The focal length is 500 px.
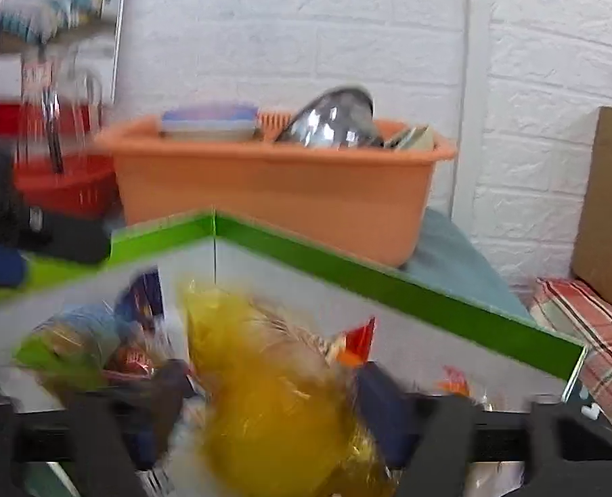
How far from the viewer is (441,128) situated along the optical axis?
0.633 metres

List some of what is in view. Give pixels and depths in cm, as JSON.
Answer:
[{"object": "yellow bag", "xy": [271, 402], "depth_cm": 12.7}]

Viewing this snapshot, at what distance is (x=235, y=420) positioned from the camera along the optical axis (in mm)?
127

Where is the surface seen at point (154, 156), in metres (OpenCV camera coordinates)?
(-0.121, -0.074, 0.389)

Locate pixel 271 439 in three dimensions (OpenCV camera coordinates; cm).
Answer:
(-0.8, 5.0, 12.6)

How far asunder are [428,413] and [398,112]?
0.582m

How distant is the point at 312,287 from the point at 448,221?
1.121ft

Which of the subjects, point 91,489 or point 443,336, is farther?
point 443,336

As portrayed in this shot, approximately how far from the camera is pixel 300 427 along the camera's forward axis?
0.126 metres

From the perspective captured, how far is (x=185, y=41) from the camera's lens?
592 mm

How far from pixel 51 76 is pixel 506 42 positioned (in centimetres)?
57.0

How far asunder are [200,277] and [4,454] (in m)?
0.319

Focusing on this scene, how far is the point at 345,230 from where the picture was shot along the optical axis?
41.5 centimetres

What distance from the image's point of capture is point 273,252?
1.124 feet

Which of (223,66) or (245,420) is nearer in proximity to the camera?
(245,420)

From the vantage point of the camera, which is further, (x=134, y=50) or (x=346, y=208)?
(x=134, y=50)

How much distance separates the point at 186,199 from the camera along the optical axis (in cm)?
40.6

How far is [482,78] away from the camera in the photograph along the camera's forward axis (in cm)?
60.4
